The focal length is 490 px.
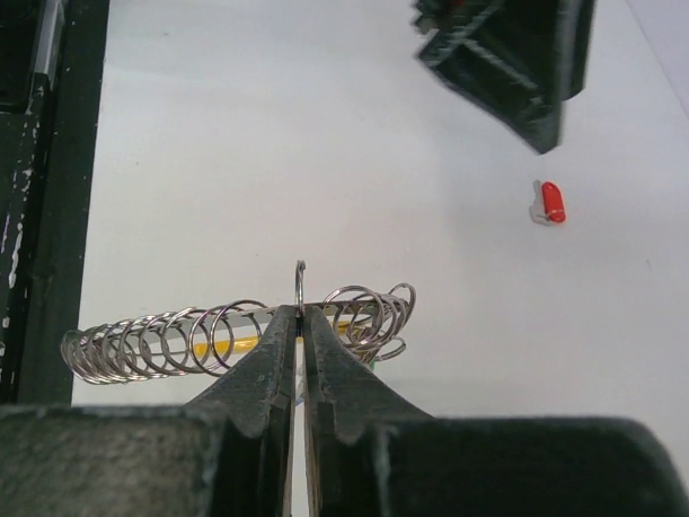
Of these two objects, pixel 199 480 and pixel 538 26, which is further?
pixel 538 26

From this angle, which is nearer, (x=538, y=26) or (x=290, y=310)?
(x=290, y=310)

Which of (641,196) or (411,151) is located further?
(641,196)

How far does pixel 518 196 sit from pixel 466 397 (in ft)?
0.70

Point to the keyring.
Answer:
(161, 342)

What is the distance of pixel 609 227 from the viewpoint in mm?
515

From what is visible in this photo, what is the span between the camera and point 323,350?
0.350ft

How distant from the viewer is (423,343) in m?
0.38

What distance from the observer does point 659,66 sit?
2.266 feet

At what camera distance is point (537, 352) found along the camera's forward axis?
41.7 cm

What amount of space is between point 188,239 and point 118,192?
6.3 cm

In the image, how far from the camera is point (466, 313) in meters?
0.41

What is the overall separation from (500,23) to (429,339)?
0.778 feet

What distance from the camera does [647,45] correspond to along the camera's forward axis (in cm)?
70.6

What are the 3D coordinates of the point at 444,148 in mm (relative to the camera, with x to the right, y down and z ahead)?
(97, -107, 483)

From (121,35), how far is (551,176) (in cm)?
43.8

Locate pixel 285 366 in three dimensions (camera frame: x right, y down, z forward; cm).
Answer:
(-1.2, 2.2, 9.8)

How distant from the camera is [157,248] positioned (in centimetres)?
34.0
